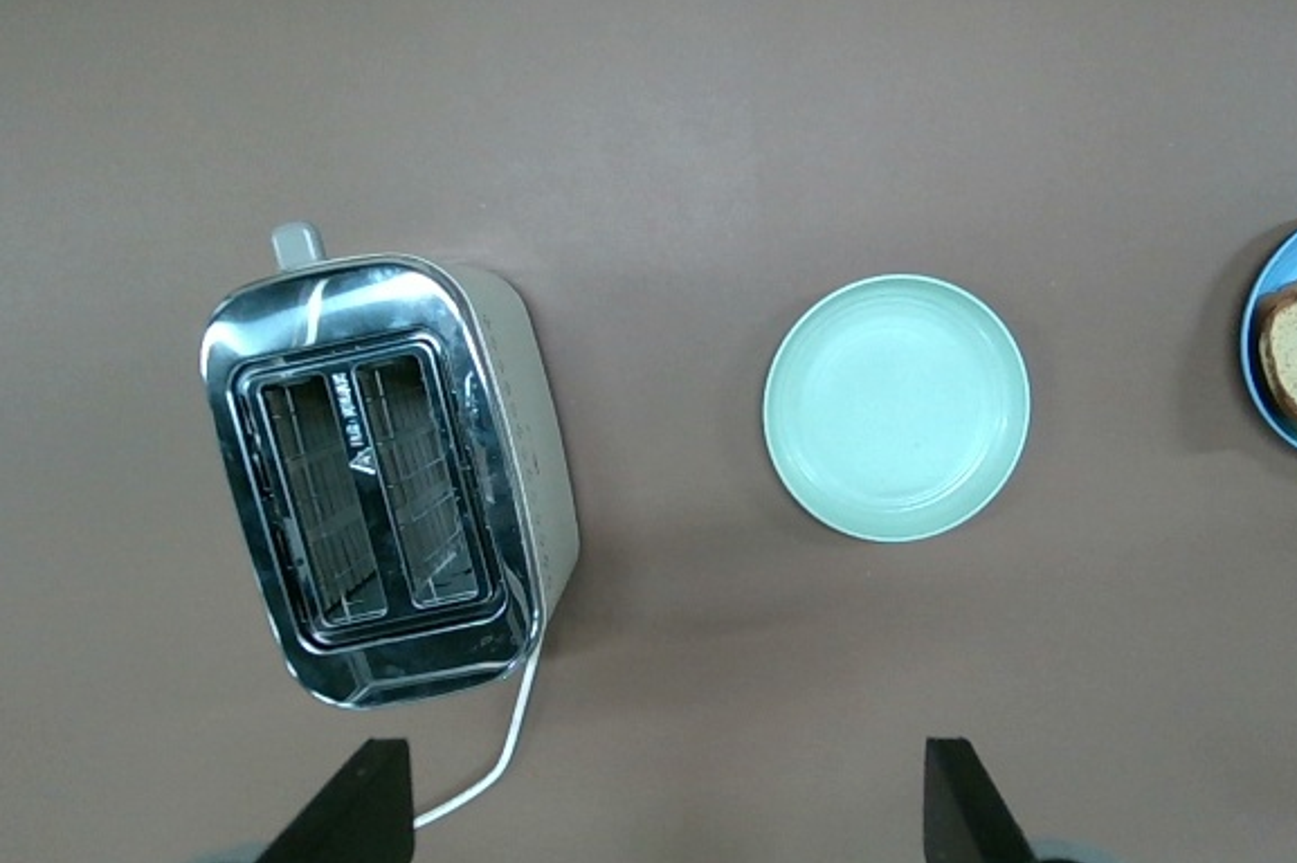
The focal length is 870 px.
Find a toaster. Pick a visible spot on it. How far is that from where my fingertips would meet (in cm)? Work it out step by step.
Where the fingertips would meet: at (671, 757), depth: about 16.4 cm
Toaster: at (392, 450), depth: about 48.4 cm
Forward = object depth - fingertip depth = 48.4 - 16.4 = 32.0 cm
Right of the fingertips: about -17.6 cm
Down from the fingertips: about -5.0 cm
Distance = sqrt(forward^2 + right^2 + down^2) = sqrt(32.0^2 + (-17.6)^2 + (-5.0)^2) = 36.9 cm
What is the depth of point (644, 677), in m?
0.687
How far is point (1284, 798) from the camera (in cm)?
72.3
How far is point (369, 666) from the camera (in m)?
0.484
